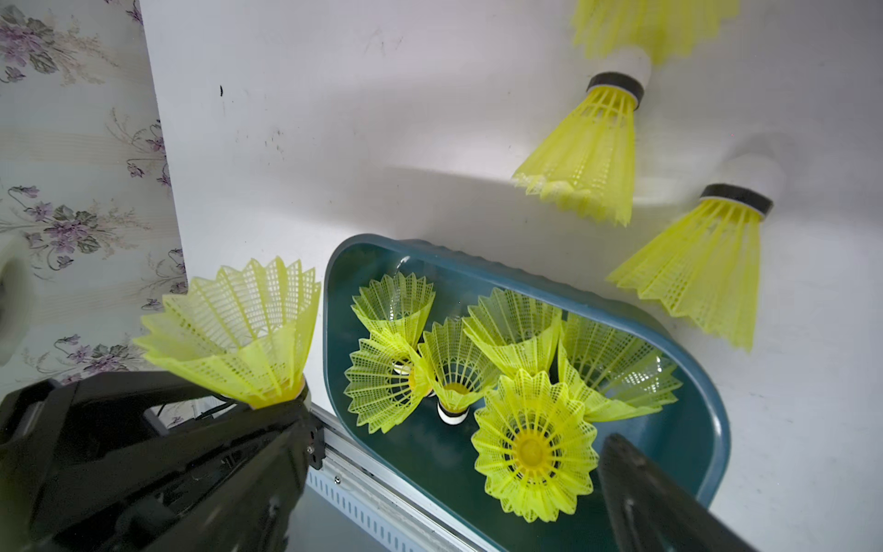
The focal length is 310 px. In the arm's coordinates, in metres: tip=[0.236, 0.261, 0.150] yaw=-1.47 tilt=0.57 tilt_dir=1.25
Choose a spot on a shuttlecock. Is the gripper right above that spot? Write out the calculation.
Shuttlecock: at (694, 269)
Where the gripper would land: (528, 337)
Gap right in the image ≈ 0.067 m
Gap up in the image ≈ 0.043 m
Image right, in the arm's axes = (cos(yaw), sin(yaw)) = (cos(-1.47), sin(-1.47)) = (0.101, -0.995)
Image up, in the arm's axes = (-sin(yaw), cos(yaw)) = (0.995, 0.101)
Move = gap right × image right + gap up × image up = 0.067 × (0.101, -0.995) + 0.043 × (0.995, 0.101) = (0.050, -0.062) m
Goal = tip + move = (0.236, 0.261) + (0.050, -0.062) = (0.286, 0.199) m
Distance to move = √(0.050² + (-0.062)²) = 0.080 m
Lined up (within 0.02 m)? 0.080 ≥ 0.02, so no
